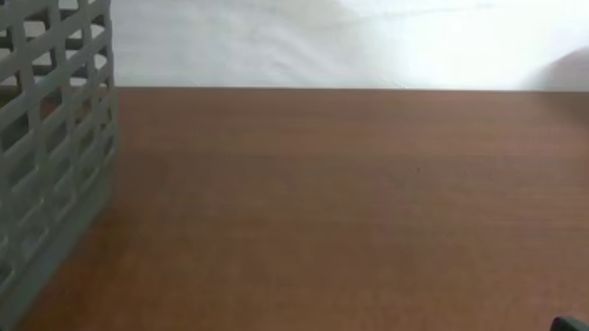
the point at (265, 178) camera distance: 46.7 centimetres
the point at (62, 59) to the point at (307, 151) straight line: 24.7 centimetres
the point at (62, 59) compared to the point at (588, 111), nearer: the point at (62, 59)
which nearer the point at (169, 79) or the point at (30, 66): the point at (30, 66)
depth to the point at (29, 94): 27.7 centimetres
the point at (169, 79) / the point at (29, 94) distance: 37.0 centimetres
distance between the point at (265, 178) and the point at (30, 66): 23.0 centimetres
